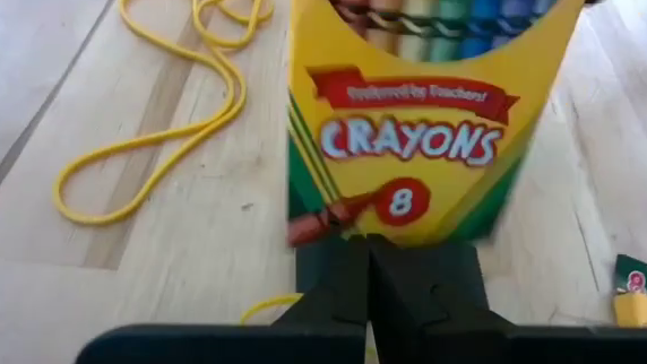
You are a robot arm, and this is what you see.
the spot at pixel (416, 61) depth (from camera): 7.8 centimetres
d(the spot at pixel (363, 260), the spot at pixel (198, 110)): 9.5 centimetres
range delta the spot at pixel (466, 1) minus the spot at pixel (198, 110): -7.3 centimetres
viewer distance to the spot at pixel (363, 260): 8.6 centimetres
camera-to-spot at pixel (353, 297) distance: 6.7 centimetres
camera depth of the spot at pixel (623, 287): 13.0 centimetres
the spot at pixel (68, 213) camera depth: 11.6 centimetres
